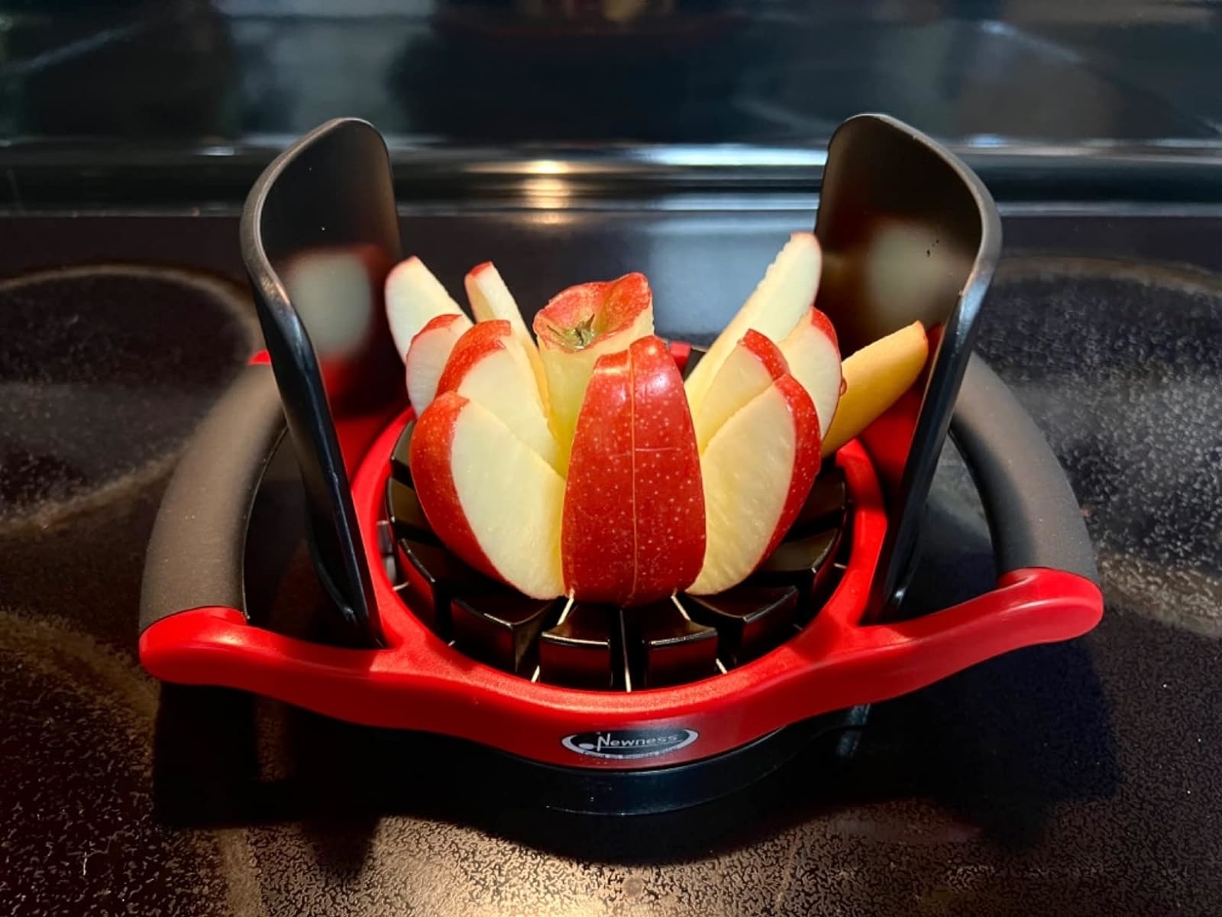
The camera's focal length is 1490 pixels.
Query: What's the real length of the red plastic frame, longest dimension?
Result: Approx. 0.188 m
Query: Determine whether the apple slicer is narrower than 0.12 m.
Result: No
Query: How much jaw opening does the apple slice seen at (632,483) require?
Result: Approx. 0.025 m
